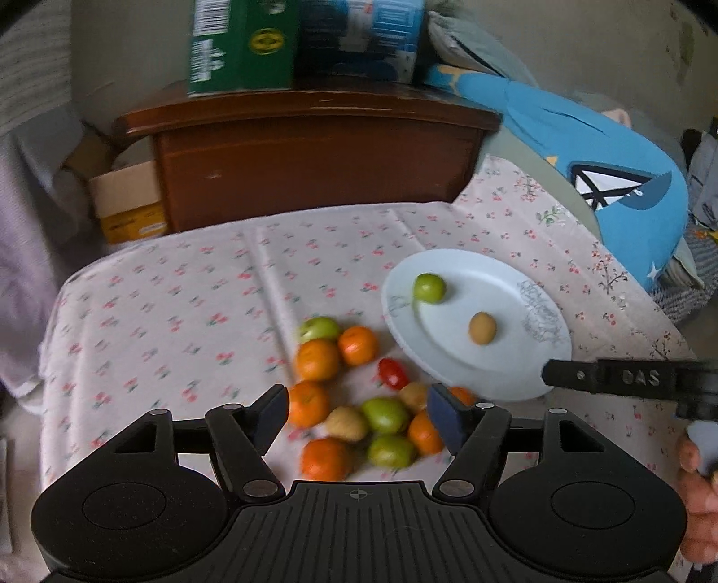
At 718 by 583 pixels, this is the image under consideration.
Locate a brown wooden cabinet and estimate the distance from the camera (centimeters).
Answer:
(313, 152), 37.3 centimeters

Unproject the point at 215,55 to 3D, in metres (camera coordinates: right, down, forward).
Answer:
(-0.147, -0.258, 0.243)

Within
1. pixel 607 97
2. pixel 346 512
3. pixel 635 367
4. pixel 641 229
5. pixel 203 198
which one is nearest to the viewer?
pixel 346 512

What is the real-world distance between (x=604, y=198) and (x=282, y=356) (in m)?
0.383

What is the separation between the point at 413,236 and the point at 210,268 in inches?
9.82

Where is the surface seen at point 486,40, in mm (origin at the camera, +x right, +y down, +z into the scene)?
(215, -460, 404)

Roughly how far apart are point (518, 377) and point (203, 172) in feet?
1.299

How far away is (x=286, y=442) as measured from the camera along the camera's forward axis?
215 millimetres

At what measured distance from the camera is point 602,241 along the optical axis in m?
0.309

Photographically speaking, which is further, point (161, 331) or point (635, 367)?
point (161, 331)

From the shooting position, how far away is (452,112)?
37.8 cm

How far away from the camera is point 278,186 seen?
1.278ft

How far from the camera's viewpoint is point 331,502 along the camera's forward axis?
0.186ft

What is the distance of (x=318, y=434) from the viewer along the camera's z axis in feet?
0.731

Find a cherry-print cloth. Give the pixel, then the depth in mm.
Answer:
[188,305], 293 mm

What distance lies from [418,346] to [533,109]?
1.190 feet

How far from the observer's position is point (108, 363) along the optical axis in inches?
9.07

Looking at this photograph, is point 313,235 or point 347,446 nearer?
point 347,446

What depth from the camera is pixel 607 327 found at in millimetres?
321
